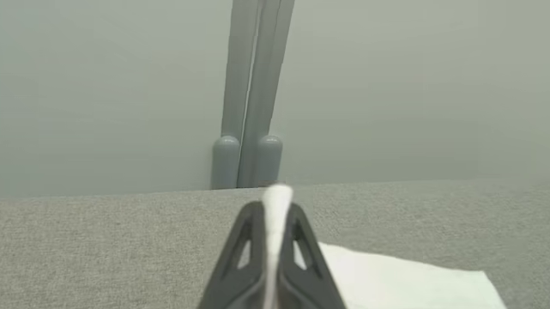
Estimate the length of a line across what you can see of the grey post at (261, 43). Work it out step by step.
True size ≈ 7.5 cm
Opposite edges: (228, 39), (286, 46)
Size in pixels = √((286 - 228)² + (46 - 39)²) = 58 px
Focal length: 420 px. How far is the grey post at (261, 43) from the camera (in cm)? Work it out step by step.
Depth = focal length · true size / size in pixels = 420 · 7.5 / 58 = 54.3 cm
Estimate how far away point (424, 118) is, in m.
0.667
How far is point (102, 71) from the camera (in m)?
0.506
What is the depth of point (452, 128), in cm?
69.5
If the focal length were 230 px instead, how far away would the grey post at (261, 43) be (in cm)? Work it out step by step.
Depth = focal length · true size / size in pixels = 230 · 7.5 / 58 = 29.7 cm
